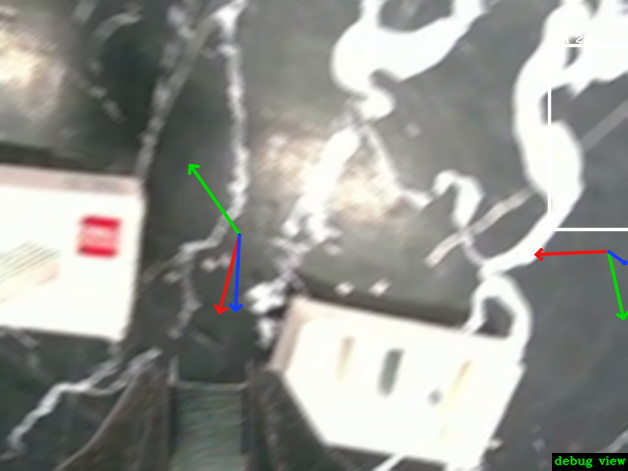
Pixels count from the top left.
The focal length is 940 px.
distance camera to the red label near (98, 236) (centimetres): 18
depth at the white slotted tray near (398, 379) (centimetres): 22
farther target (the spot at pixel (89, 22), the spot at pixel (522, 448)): spot at pixel (522, 448)
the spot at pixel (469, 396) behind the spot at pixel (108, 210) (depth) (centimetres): 4
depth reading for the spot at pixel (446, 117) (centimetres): 20
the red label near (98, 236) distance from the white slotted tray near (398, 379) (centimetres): 8
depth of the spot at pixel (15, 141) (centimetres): 19
